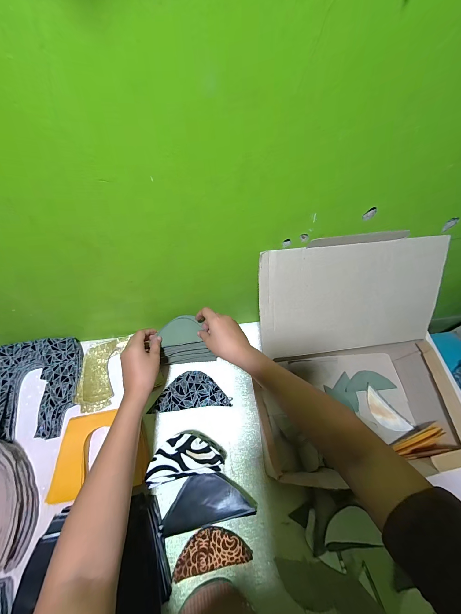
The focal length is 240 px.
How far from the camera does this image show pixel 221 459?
388 millimetres

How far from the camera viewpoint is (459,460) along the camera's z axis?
363 millimetres

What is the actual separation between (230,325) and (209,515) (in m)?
0.297

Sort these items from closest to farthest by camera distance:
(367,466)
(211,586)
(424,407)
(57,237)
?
(367,466) < (57,237) < (211,586) < (424,407)

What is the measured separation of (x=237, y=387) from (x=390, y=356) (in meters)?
0.349

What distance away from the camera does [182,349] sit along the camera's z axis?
0.493 m

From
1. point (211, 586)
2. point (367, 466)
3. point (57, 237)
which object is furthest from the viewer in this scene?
point (211, 586)

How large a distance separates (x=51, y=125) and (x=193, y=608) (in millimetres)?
612

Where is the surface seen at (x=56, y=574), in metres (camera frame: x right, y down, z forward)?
(-0.163, 0.251, 0.227)

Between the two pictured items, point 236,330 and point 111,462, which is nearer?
point 111,462

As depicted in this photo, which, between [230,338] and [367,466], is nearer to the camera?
[367,466]

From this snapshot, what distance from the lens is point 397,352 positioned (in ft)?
1.722

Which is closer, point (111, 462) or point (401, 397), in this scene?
point (111, 462)

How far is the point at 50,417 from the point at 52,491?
120mm

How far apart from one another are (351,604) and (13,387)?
2.246ft

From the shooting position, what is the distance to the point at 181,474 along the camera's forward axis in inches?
14.88

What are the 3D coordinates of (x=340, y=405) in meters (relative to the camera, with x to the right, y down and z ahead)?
(0.139, 0.125, 0.306)

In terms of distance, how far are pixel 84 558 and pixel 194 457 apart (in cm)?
17.2

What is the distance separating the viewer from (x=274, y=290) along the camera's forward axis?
1.301 ft

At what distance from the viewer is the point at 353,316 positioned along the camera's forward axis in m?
0.436

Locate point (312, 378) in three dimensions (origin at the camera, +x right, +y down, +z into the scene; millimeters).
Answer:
(177, 153, 521)

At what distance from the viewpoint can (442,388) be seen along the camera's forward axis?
0.420 metres

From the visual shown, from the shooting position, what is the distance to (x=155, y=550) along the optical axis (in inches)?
14.43
